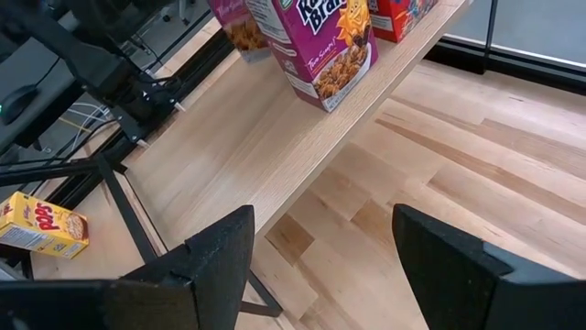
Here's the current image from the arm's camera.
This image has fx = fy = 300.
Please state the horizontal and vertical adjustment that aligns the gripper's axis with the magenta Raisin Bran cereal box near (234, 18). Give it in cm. 6.7 cm to the left and 8.4 cm up
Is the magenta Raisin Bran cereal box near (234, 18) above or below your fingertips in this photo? above
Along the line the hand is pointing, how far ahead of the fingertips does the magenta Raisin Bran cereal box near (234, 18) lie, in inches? 7.5 in
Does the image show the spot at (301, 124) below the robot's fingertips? no
